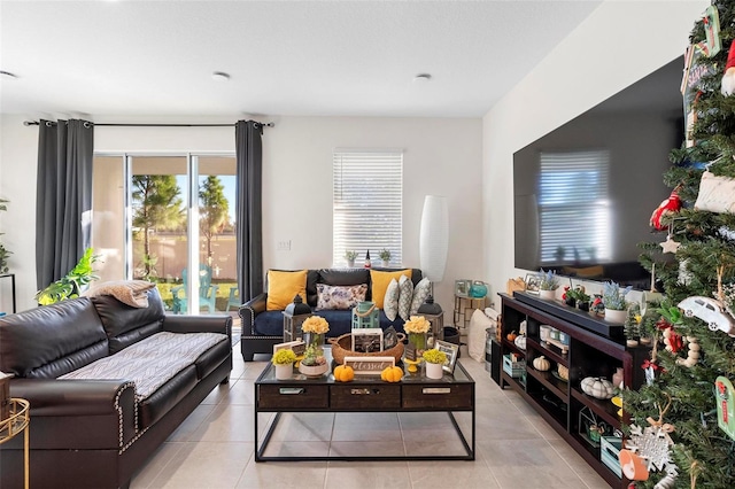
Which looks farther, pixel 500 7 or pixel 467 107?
pixel 467 107

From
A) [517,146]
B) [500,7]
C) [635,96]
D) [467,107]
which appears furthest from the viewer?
[467,107]

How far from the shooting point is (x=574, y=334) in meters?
1.99

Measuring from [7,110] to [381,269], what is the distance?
16.5ft

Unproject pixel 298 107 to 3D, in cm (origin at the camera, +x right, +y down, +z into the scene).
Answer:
(-84, -165, 421)

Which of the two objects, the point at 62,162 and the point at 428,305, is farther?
the point at 62,162

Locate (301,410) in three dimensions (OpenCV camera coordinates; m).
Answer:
(-0.38, 0.96, 2.03)

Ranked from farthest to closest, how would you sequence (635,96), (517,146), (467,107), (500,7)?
(467,107) > (517,146) > (500,7) > (635,96)

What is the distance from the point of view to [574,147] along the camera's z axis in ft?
7.77

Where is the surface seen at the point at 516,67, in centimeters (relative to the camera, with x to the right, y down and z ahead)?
(136, -162, 320)

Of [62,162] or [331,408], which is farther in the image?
[62,162]

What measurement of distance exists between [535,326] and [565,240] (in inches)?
26.2

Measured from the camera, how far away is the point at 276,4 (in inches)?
92.8

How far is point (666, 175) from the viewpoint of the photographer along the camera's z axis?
124 cm

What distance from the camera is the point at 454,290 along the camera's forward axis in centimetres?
459

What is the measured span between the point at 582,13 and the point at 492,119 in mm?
1809

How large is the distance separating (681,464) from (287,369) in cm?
177

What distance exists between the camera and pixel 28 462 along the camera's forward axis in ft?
4.96

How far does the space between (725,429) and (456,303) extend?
343cm

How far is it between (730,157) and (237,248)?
435cm

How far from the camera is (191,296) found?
15.3 feet

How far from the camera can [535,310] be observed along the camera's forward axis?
2.46m

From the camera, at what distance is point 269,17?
8.19 feet
